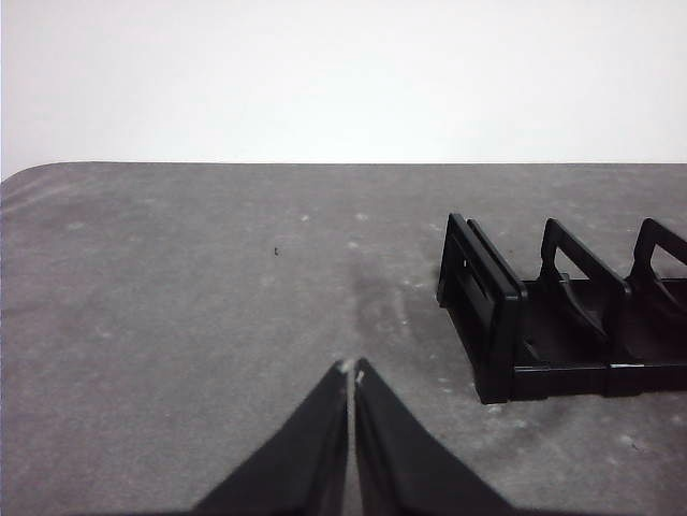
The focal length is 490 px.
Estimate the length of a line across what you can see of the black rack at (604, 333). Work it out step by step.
Real span ≈ 12.1 cm
Edge pixels: (561, 225), (561, 395)
Apparent span = 395 - 225 = 170 px
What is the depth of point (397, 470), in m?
0.076
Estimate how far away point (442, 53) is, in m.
0.659
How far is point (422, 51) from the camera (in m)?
0.656
